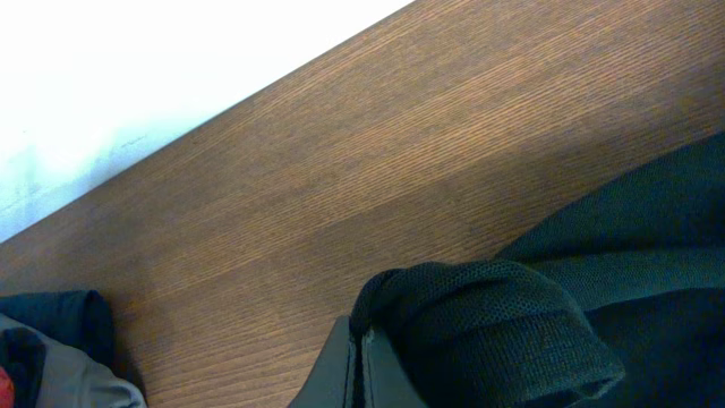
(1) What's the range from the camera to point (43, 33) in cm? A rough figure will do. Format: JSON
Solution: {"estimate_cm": 23}
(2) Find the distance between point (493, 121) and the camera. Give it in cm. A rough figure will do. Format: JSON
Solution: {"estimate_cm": 25}
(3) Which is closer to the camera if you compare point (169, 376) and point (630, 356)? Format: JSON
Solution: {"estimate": "point (630, 356)"}
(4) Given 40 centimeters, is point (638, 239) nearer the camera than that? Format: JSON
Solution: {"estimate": true}
